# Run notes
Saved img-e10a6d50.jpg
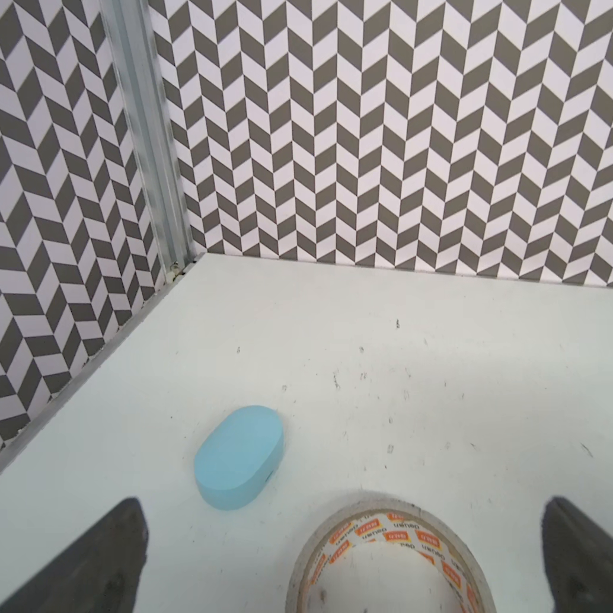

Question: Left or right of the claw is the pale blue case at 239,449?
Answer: left

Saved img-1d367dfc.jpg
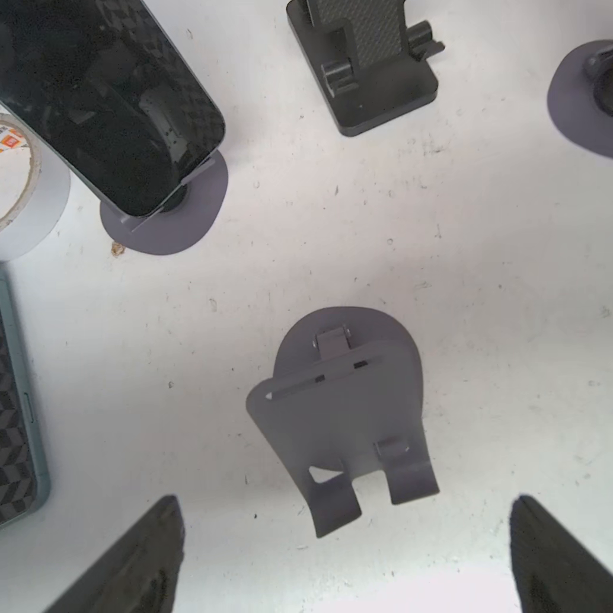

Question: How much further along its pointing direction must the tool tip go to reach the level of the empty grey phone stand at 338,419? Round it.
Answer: about 5 cm

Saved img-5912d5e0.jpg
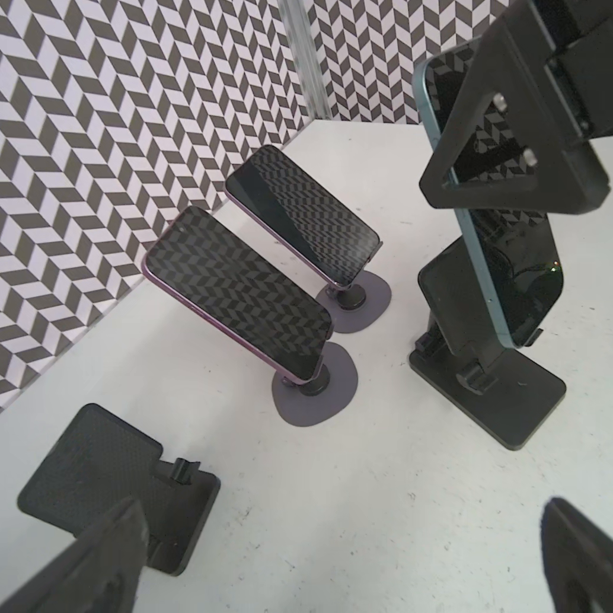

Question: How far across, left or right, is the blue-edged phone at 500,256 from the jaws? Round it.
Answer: right 9 cm

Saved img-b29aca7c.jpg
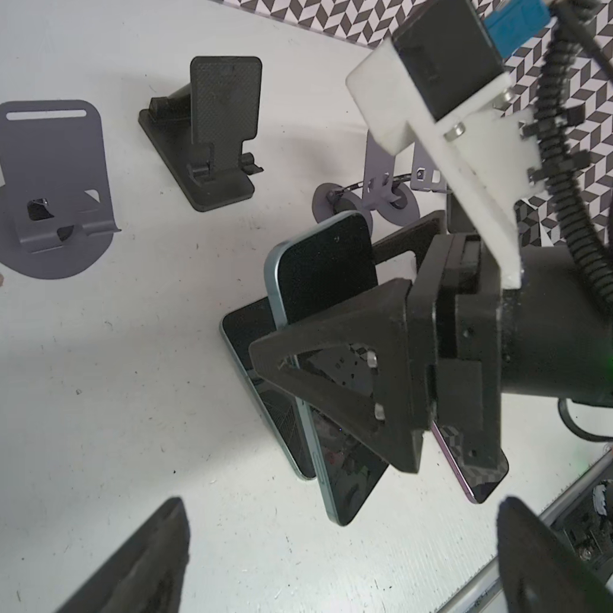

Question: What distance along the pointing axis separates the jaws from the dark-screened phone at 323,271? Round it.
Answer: about 10 cm

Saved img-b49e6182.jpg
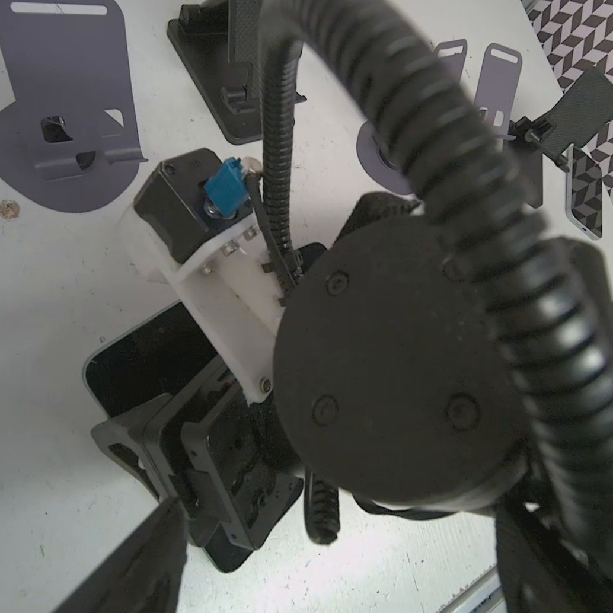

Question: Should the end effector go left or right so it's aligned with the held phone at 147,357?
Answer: left

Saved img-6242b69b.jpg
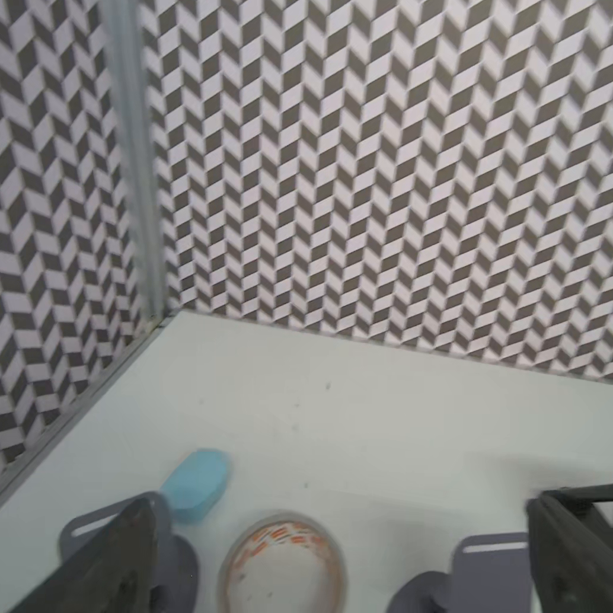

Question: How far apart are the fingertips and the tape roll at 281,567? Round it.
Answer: about 27 cm

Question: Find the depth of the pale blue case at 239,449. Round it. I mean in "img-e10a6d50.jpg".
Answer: about 24 cm

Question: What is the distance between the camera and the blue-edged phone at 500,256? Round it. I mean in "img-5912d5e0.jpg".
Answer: about 20 cm

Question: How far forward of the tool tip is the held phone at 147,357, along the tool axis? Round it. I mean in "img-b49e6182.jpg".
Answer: about 15 cm

